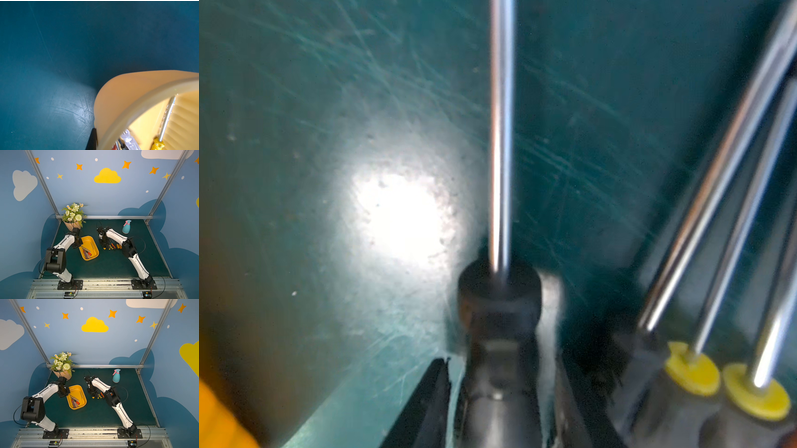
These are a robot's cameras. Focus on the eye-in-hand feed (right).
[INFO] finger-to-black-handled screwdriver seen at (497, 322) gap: 3.3 centimetres
